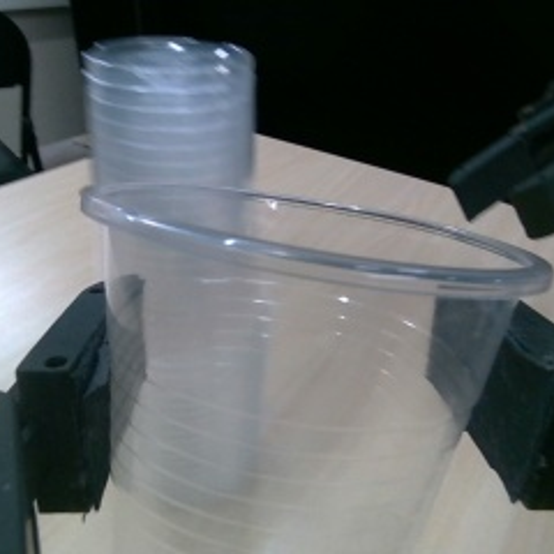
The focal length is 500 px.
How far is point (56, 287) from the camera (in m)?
0.36
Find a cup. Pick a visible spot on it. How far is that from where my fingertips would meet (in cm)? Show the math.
Where the fingertips would meet: at (283, 310), depth ≈ 11.4 cm
Cup: at (310, 315), depth ≈ 5.8 cm
Ahead = object depth - fingertip depth = 5.8 - 11.4 = -5.6 cm
Right of the fingertips ≈ -0.2 cm
Down from the fingertips ≈ -0.3 cm
Total distance = √(ahead² + right² + down²) = √((-5.6)² + (-0.2)² + (-0.3)²) = 5.6 cm
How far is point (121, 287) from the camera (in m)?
0.07
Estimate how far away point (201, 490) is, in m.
0.07
